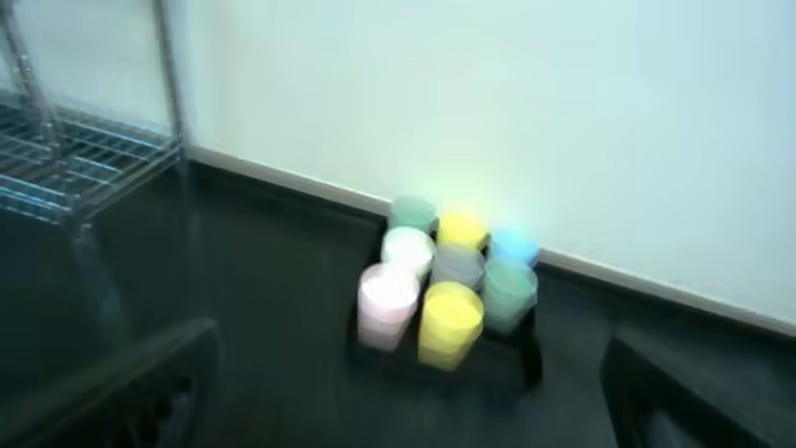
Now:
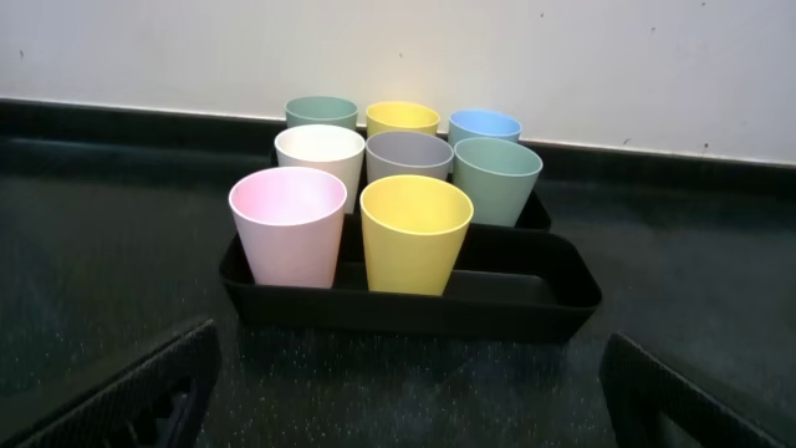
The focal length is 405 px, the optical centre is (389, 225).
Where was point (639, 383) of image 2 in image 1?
on the gripper
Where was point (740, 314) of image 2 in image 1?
hidden
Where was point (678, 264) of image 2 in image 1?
hidden
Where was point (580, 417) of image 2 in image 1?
out of view
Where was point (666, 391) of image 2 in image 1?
on the gripper
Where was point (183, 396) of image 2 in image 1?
on the gripper
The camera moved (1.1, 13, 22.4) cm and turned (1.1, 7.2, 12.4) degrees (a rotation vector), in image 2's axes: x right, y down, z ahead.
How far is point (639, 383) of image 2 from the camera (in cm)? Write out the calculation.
In image 1: it moves with the camera, so can't triangulate
Estimated depth ≈ 7.3 cm
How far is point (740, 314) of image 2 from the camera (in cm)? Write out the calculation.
In image 1: hidden, so can't triangulate
Estimated depth ≈ 32.7 cm
